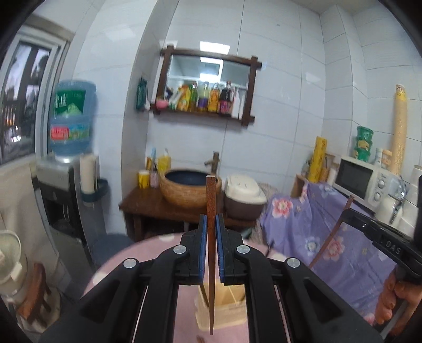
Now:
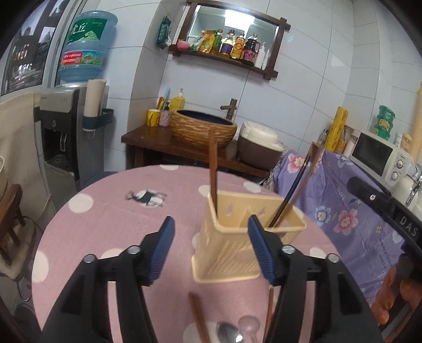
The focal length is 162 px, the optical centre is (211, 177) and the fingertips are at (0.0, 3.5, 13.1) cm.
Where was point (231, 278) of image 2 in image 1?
[226, 324]
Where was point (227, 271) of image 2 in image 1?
[222, 319]
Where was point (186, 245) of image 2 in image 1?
[189, 306]
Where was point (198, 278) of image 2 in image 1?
[202, 326]
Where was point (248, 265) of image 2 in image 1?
[237, 314]
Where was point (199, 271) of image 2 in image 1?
[202, 321]
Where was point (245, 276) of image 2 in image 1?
[236, 321]
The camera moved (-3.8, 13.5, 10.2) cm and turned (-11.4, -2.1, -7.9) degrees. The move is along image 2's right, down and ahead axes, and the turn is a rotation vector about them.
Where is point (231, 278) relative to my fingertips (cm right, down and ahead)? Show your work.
Same point in image 1: (226, 324)
Lens distortion: too large to triangulate
Depth ~ 25.5 cm
Right of the camera ~ 3.7 cm
Down from the camera ~ 18.6 cm
Offset = (right, down, depth) - fingertips = (3.7, 18.6, 25.5) - (0.0, 3.5, 13.1) = (3.7, 15.1, 12.4) cm
Between the fingers? no
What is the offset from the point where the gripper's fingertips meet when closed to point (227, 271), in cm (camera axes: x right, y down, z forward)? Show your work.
Same point in image 1: (222, 319)
Lens distortion: too large to triangulate
Depth ~ 23.2 cm
Right of the camera ~ 2.6 cm
Down from the camera ~ 15.3 cm
Offset = (right, down, depth) - fingertips = (2.6, 15.3, 23.2) - (0.0, 3.5, 13.1) = (2.6, 11.8, 10.1) cm
Between the fingers? no
